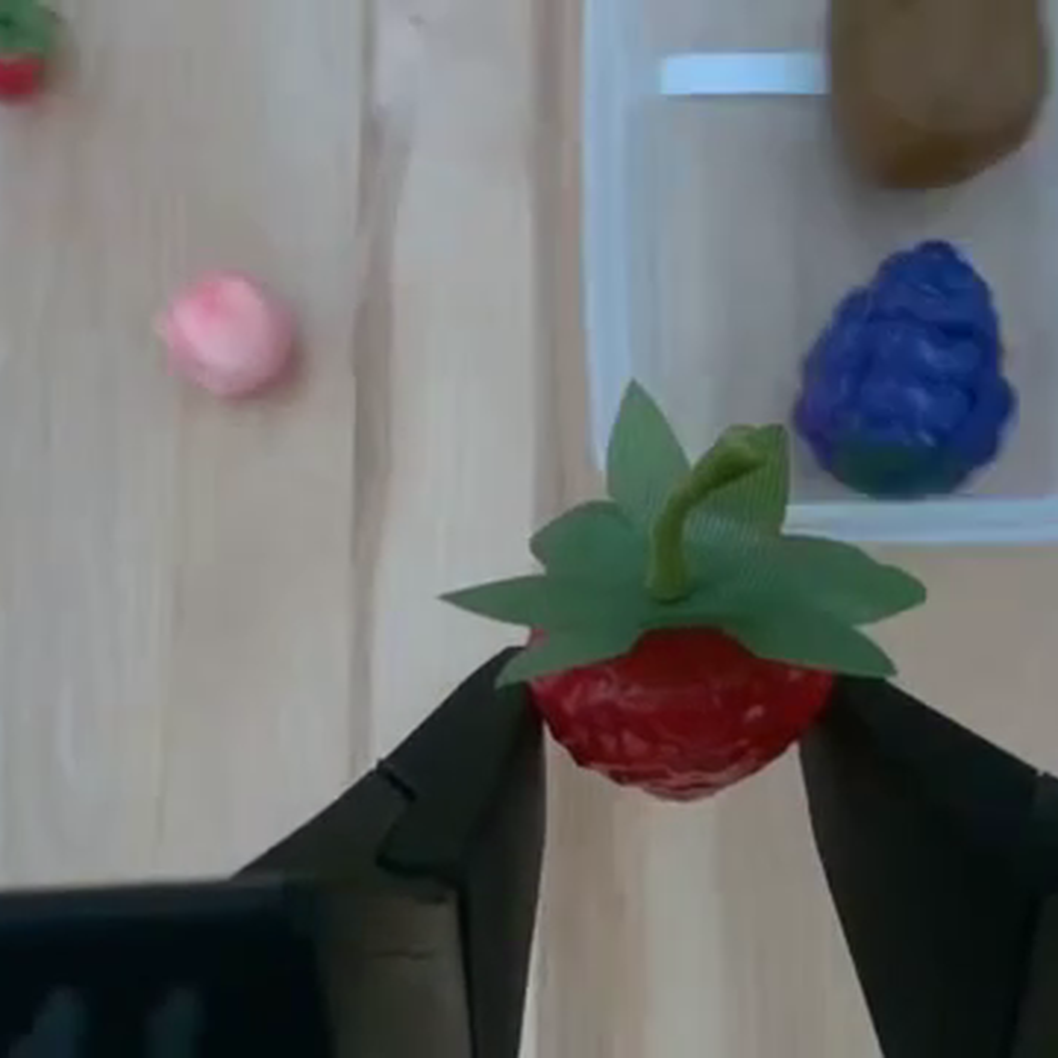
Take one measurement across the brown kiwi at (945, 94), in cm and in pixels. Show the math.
True size ~ 4.9 cm
Edges: (833, 94), (1044, 94)
Apparent size = 1044 - 833 = 211 px
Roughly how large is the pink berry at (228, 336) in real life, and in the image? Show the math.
True size ~ 2.7 cm
Edges: (196, 380), (260, 293)
Apparent size = sqrt((260 - 196)**2 + (380 - 293)**2) = 108 px
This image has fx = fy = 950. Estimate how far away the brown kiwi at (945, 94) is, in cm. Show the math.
Distance from the camera = focal length * true size / apparent size = 950 * 4.9 / 211 = 22.1 cm
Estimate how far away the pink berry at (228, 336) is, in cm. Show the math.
Distance from the camera = focal length * true size / apparent size = 950 * 2.7 / 108 = 23.8 cm
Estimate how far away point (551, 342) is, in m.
0.252
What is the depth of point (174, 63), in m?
0.263
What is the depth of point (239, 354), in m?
0.232
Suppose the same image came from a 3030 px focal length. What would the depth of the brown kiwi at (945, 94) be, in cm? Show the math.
Distance from the camera = focal length * true size / apparent size = 3030 * 4.9 / 211 = 70.4 cm
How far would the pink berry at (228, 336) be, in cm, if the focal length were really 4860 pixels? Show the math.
Distance from the camera = focal length * true size / apparent size = 4860 * 2.7 / 108 = 121.5 cm
